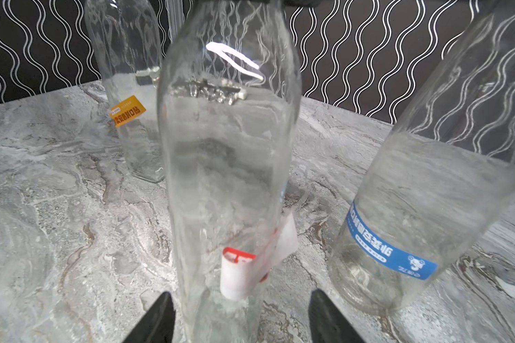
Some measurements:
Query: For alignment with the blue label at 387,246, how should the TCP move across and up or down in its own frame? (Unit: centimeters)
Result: right by 10.1 centimeters / down by 2.8 centimeters
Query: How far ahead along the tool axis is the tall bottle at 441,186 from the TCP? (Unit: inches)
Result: ~2.1 inches
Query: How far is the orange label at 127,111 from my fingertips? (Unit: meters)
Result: ~0.239 meters
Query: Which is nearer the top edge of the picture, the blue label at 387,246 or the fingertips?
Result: the blue label at 387,246
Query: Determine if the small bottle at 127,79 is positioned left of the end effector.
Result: yes
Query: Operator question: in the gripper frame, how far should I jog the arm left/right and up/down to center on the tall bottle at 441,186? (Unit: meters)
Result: right by 0.113 meters / up by 0.023 meters
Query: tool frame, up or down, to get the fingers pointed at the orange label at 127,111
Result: up
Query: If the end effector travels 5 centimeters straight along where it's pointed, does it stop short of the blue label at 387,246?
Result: yes
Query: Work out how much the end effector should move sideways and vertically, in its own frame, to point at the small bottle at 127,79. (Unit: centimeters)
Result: left by 12.2 centimeters / up by 6.3 centimeters
